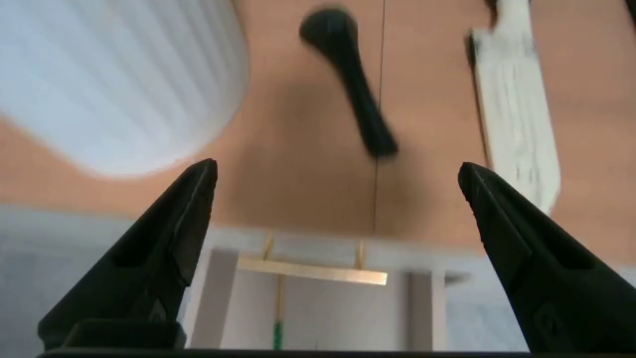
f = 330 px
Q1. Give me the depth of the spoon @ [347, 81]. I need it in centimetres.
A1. 26.8

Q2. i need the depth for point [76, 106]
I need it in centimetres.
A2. 16.7

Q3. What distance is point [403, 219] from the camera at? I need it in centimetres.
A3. 23.4

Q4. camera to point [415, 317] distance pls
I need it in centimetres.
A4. 52.9

